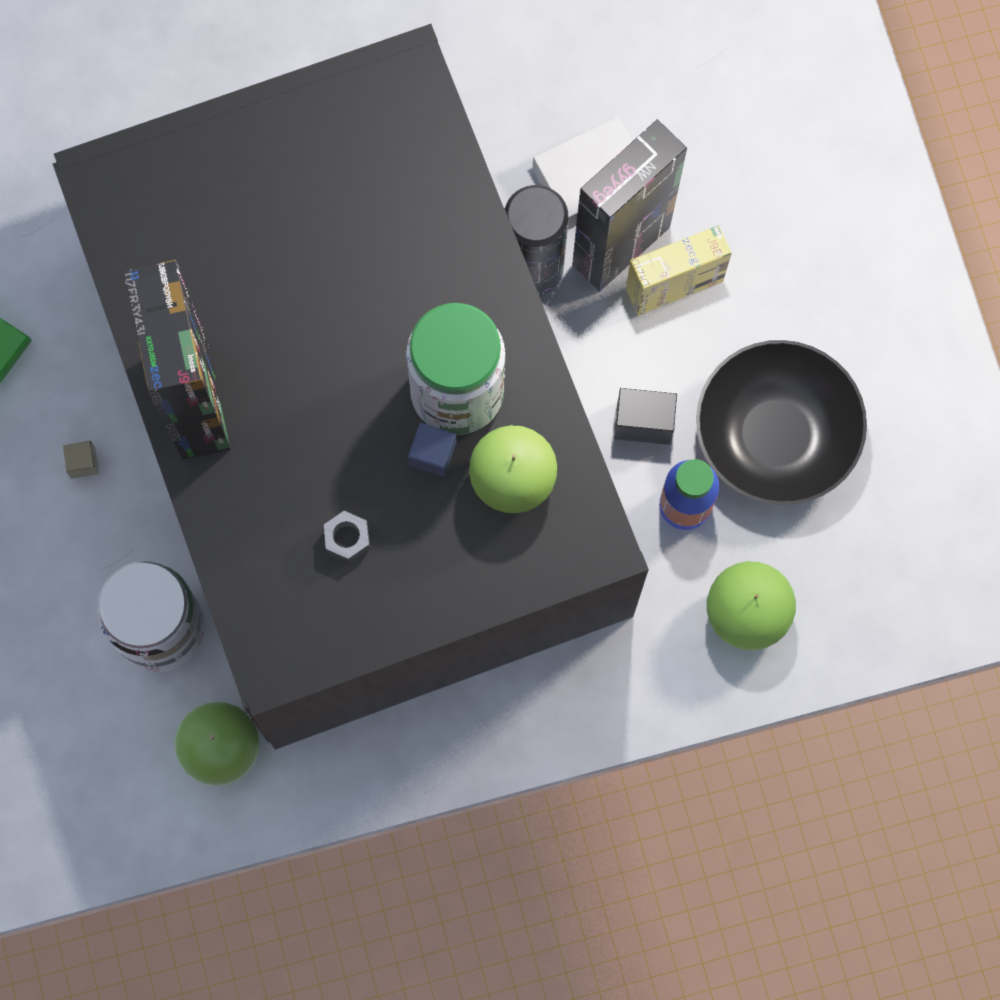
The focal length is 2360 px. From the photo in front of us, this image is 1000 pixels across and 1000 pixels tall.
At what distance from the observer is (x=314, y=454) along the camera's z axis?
180.8 cm

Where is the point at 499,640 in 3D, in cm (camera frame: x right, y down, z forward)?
(0.0, 11.0, 184.4)

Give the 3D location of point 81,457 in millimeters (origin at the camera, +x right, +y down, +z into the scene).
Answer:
(-351, -36, 1981)

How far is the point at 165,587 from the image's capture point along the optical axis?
6.148ft

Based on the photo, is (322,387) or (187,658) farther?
(187,658)

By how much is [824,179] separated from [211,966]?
1.164m

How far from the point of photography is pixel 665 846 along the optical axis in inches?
105.64

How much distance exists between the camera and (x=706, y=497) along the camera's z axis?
192.0 centimetres

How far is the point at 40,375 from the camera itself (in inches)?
79.63

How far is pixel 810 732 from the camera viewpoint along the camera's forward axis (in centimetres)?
271.4

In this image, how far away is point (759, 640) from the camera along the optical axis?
192.1cm

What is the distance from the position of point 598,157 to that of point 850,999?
42.98 inches

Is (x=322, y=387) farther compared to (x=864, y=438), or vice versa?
(x=864, y=438)

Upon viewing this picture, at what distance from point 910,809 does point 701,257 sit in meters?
0.960

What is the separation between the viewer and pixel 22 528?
1991 mm

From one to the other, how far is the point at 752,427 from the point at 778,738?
0.785 metres

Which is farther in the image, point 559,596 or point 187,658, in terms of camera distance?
point 187,658
